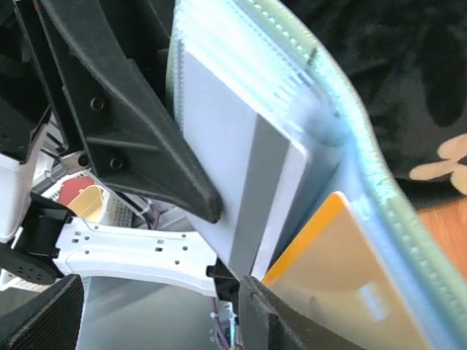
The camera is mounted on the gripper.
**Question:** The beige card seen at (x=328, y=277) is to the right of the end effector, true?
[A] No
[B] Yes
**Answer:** [B]

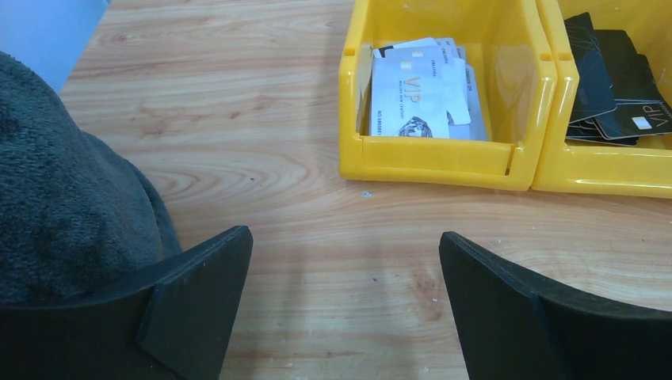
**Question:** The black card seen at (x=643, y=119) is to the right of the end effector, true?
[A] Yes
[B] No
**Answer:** [A]

